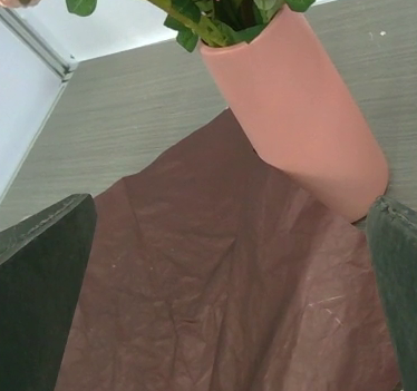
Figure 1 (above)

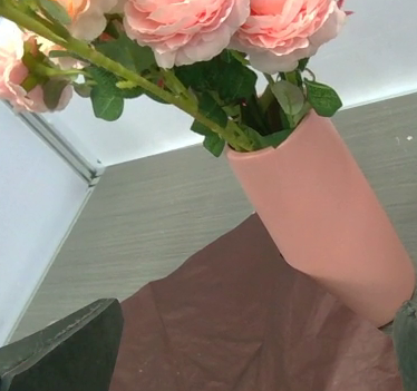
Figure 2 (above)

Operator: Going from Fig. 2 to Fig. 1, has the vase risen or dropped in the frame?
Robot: risen
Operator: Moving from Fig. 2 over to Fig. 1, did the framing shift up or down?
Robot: down
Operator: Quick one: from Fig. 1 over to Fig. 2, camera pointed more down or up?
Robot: up
